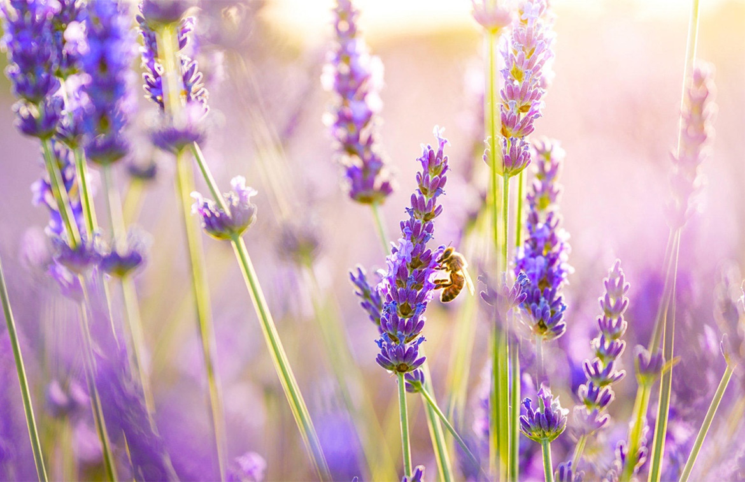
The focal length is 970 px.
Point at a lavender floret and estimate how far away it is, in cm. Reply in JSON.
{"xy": [412, 268], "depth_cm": 21.7}
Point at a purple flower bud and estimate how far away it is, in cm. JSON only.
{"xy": [233, 215], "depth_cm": 24.1}
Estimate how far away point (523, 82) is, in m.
0.218
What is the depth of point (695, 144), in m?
0.236
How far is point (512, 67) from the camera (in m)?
0.219
